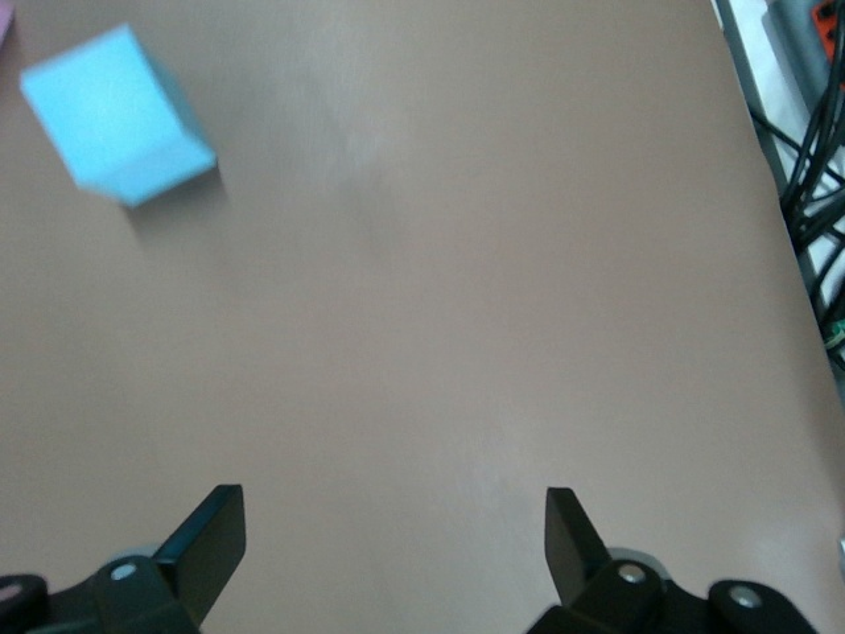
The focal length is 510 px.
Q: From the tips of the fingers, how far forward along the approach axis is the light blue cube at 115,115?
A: About 4.4 inches.
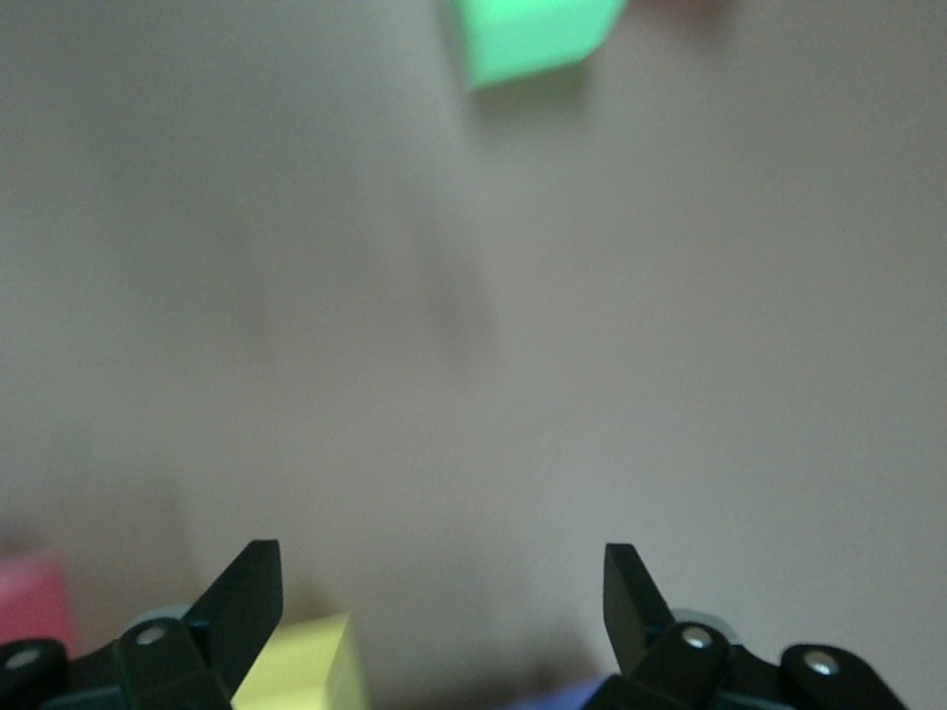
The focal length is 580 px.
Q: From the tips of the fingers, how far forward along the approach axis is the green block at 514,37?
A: About 3.3 inches.
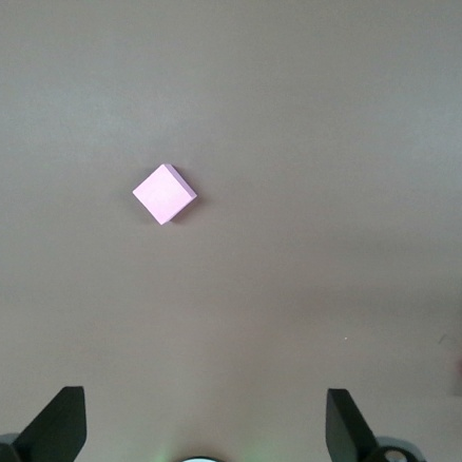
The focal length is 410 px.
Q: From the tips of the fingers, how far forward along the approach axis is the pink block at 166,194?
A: About 16.4 inches.
